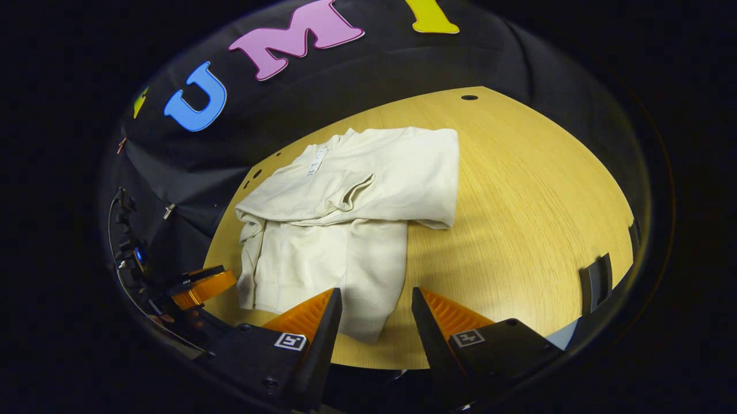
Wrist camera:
Q: What's the distance to the spot at (292,131) from the camera position (mm)? Leave out the unit.
A: 650
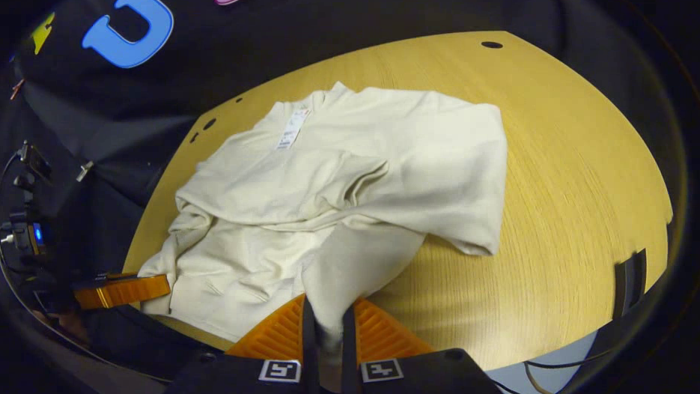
Q: What's the distance to the spot at (253,139) from the camera position (mm)? Leave out the unit.
A: 460
